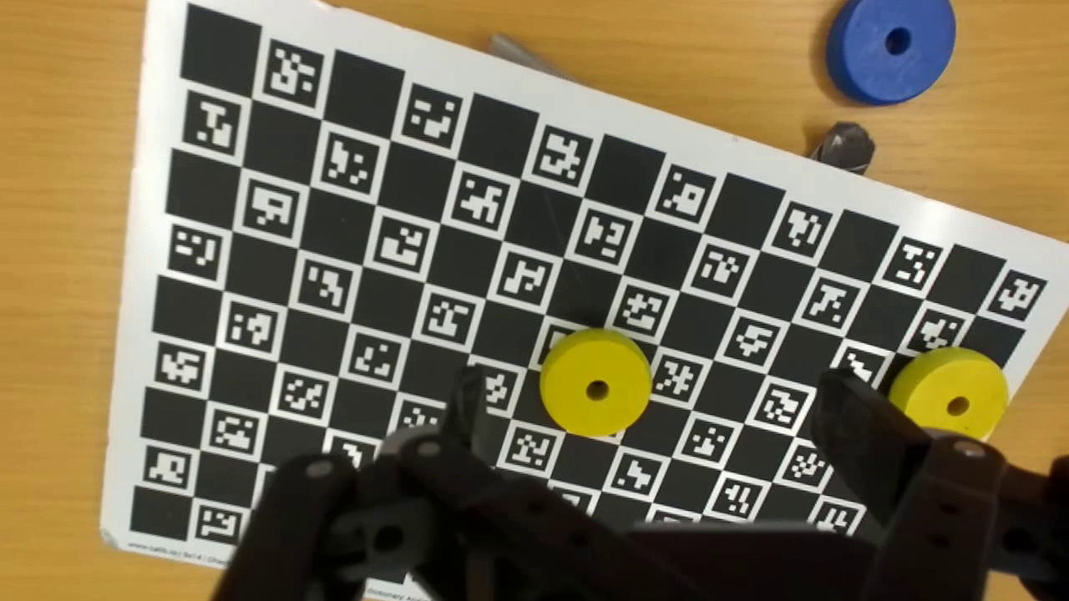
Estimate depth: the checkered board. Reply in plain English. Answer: Approximately 18.9 cm.
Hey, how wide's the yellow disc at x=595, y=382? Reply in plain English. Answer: It measures about 3.7 cm.
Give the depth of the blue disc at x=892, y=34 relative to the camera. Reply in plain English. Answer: Roughly 19.5 cm.
